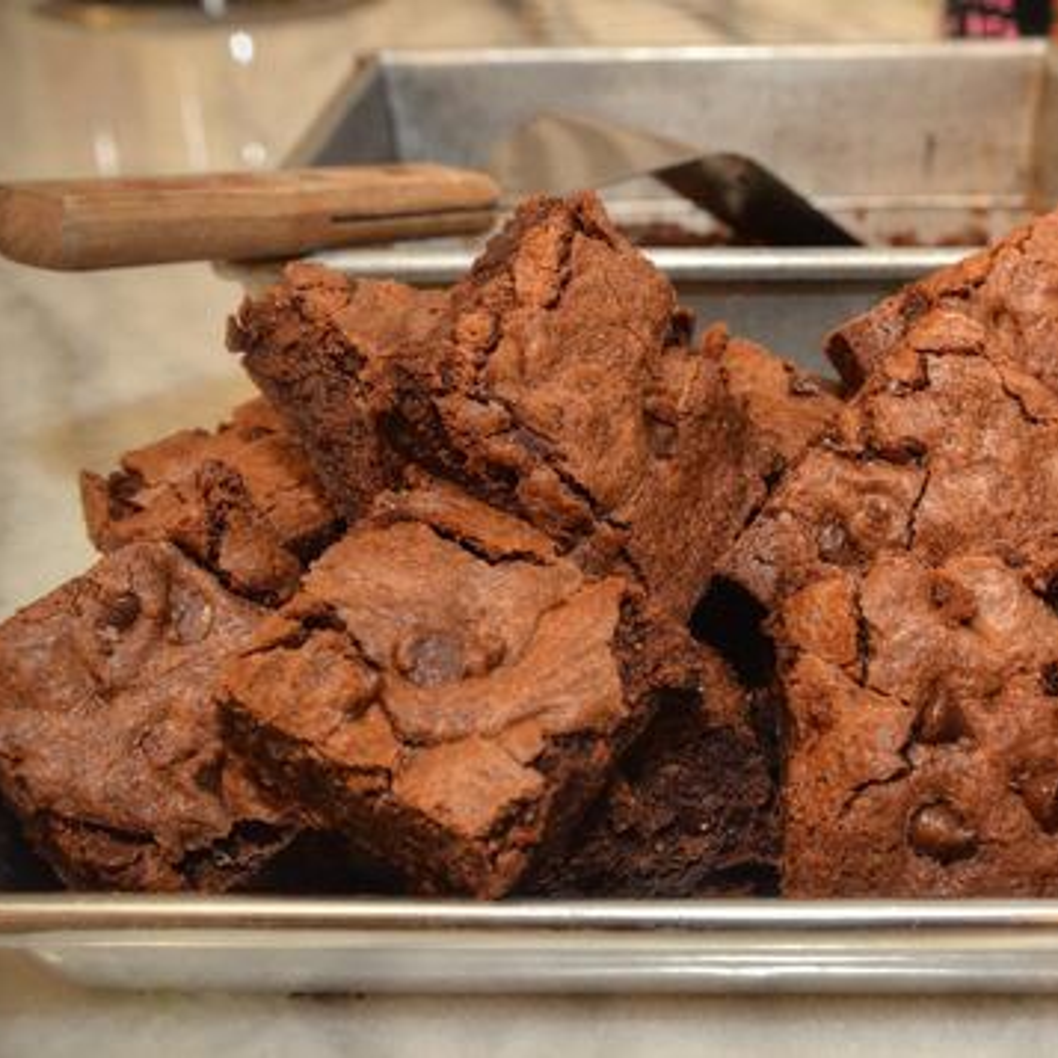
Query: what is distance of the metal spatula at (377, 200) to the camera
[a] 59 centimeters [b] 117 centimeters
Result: a
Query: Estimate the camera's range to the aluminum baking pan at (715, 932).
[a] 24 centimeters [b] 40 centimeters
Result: b
